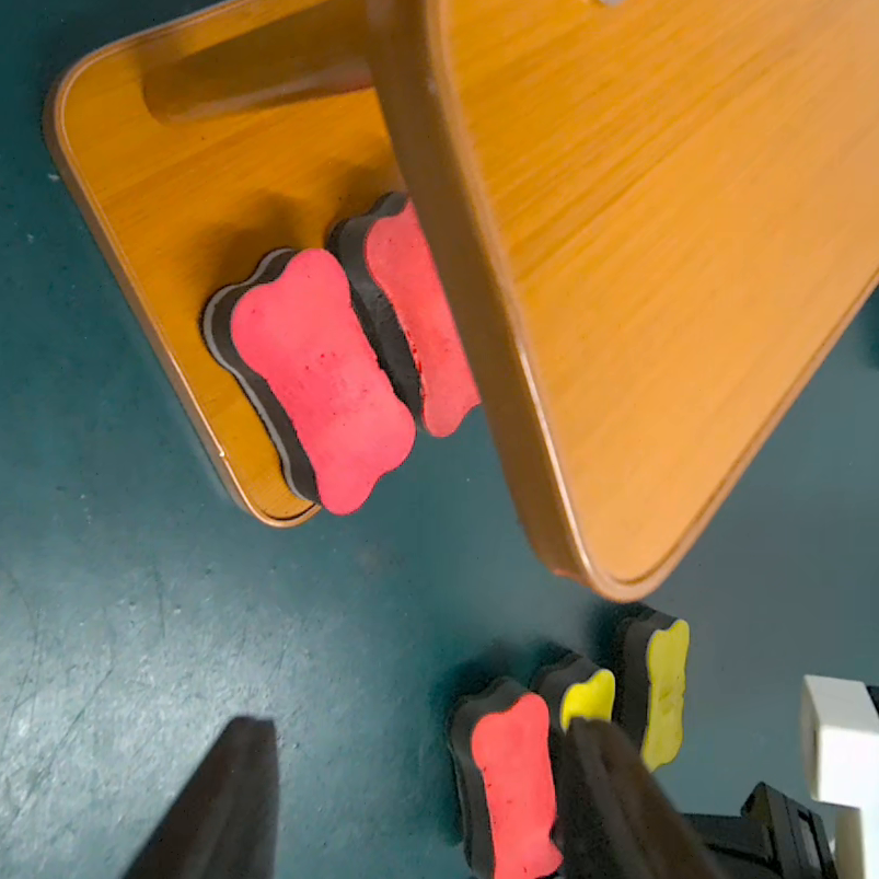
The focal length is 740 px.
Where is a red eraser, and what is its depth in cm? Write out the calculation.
Pixel: (285, 338)
Edges: (255, 273), (376, 481)
Apparent size = √((376 − 255)² + (481 − 273)²) = 241 px
Real size ≈ 6.6 cm
Distance = focal length × real size / apparent size = 740 × 6.6 / 241 = 20.3 cm
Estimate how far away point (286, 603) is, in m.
0.237
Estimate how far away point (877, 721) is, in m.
0.266
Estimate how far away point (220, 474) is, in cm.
21.7
